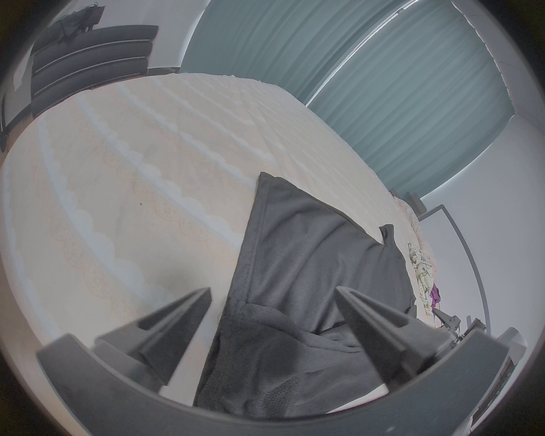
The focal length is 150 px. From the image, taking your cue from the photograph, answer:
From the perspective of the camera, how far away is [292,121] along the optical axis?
461 mm

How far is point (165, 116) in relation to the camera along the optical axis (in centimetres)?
16.1

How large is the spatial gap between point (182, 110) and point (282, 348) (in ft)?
1.12

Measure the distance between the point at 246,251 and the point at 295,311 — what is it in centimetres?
7.2

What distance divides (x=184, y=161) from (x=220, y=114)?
0.17 metres

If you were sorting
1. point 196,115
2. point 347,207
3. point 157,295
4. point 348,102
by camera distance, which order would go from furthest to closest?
1. point 348,102
2. point 347,207
3. point 196,115
4. point 157,295

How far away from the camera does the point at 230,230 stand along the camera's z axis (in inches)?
5.39

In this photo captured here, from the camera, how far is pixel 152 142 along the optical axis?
13.1 centimetres

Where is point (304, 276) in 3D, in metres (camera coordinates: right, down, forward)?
(0.034, 0.062, 0.149)

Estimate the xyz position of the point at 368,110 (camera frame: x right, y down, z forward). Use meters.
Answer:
(0.898, -1.011, 1.026)

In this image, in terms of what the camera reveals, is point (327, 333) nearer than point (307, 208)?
Yes

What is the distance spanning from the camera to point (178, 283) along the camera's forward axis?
0.09m

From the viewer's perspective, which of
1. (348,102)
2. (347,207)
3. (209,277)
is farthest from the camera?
(348,102)

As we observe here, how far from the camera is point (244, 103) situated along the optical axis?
0.33 meters

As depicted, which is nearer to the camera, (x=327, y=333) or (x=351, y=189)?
(x=327, y=333)

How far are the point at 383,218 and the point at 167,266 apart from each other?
681 mm

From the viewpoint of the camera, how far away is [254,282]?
0.12 m

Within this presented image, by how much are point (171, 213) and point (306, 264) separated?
145mm

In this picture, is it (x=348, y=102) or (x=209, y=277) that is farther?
(x=348, y=102)

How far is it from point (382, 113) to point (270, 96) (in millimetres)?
1242

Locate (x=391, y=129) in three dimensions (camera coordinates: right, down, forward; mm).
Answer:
(1173, -880, 1057)

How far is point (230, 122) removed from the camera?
0.24 metres

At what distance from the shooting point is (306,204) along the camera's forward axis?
0.21 m
